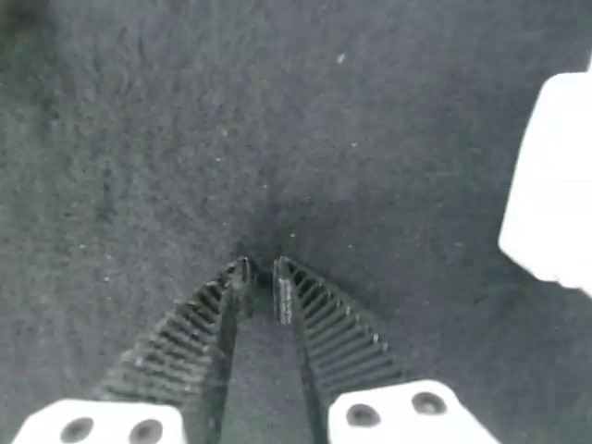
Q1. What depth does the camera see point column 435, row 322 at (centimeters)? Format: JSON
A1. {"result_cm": 12.6}

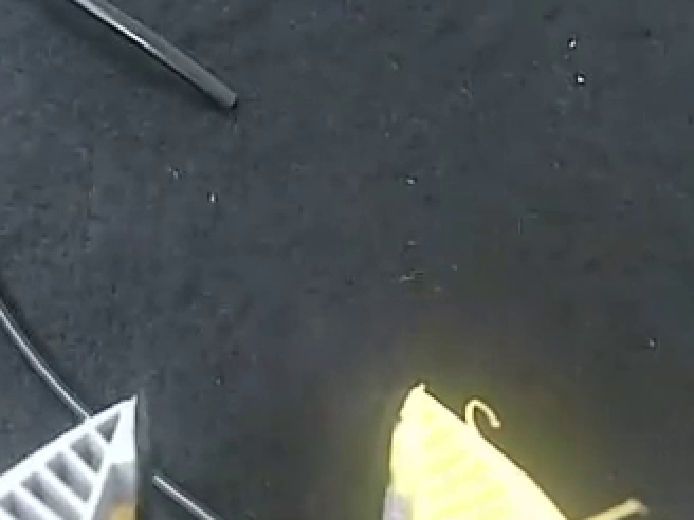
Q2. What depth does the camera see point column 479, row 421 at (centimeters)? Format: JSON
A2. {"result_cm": 19.4}

